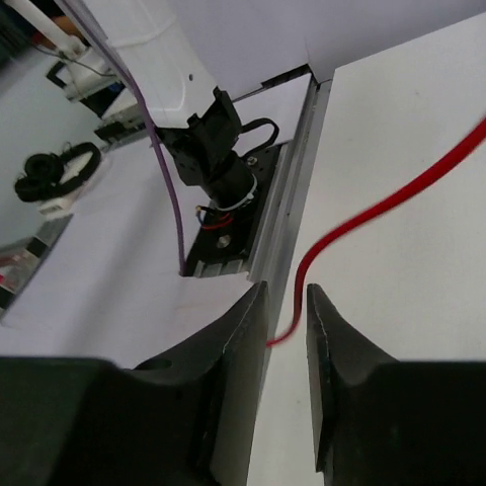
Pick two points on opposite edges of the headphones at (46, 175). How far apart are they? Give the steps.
Real span: about 16.4 cm
Opposite edges: (15, 183), (99, 163)
Span in pixels = sqrt((99 - 15)^2 + (183 - 163)^2) = 86 px
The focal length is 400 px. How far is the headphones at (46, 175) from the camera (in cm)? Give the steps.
Distance = focal length * real span / span in pixels = 400 * 16.4 / 86 = 76.3 cm
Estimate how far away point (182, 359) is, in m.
0.077
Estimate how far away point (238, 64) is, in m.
0.717
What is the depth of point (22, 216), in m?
1.811
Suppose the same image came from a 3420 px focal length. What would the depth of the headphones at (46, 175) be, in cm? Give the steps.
Distance = focal length * real span / span in pixels = 3420 * 16.4 / 86 = 652.2 cm
